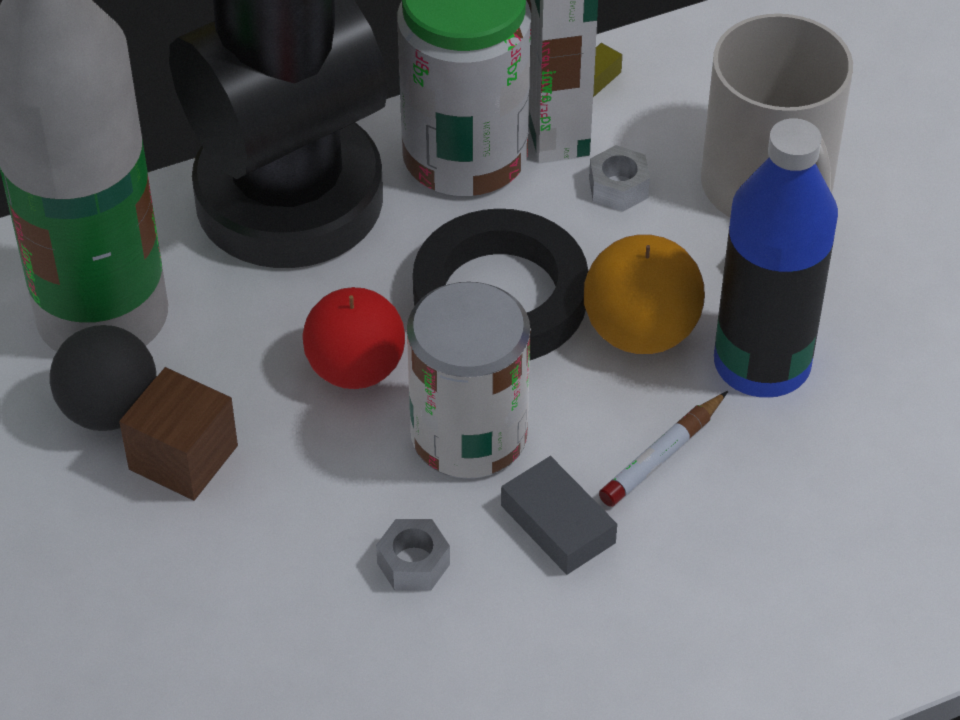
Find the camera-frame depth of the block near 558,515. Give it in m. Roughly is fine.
1.4 metres.
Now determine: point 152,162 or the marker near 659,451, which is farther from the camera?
Point 152,162.
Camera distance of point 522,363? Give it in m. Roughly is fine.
1.4 metres.
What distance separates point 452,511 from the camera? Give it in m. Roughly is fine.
1.4 metres.
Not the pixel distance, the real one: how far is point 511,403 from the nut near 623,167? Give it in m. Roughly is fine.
0.3 metres.
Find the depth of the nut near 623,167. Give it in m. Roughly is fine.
1.6 metres.
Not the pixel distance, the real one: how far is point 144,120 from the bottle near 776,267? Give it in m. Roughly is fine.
1.2 metres.
